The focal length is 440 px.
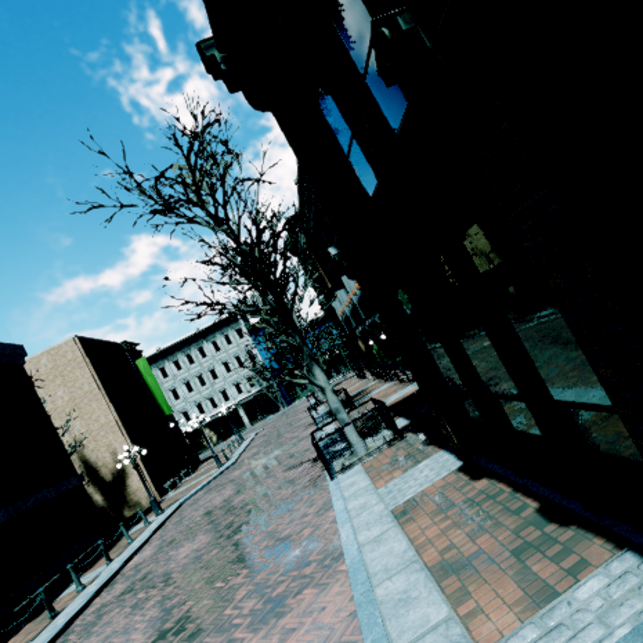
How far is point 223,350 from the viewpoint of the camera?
56.5 metres

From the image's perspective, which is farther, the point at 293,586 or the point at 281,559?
the point at 281,559

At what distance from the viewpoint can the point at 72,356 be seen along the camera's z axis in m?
30.0

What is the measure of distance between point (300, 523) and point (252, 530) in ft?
7.04

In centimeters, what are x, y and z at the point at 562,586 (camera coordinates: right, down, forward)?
(204, 225, 355)

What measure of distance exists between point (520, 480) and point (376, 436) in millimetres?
7449

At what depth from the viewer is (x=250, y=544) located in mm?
10012

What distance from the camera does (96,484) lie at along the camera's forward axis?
95.6 ft

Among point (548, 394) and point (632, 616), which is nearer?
point (632, 616)

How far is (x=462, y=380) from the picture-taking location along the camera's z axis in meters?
5.77

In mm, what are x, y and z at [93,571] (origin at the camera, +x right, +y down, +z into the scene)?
(-8018, 8949, 16749)

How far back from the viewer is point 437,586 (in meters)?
4.49

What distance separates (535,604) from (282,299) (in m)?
9.29

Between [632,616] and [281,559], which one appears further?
[281,559]

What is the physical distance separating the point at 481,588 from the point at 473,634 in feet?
1.77

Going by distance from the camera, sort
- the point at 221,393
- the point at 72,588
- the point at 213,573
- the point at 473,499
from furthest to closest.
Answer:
1. the point at 221,393
2. the point at 72,588
3. the point at 213,573
4. the point at 473,499

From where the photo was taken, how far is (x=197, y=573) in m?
10.2

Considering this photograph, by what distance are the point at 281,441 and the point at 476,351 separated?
21.4 metres

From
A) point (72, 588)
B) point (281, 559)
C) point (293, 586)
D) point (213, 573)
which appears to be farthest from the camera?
point (72, 588)

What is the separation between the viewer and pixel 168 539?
617 inches

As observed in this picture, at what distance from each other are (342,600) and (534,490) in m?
2.78

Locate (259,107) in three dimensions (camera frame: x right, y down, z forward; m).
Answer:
(-1.07, -3.82, 8.06)

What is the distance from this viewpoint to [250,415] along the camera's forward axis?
55.6 m
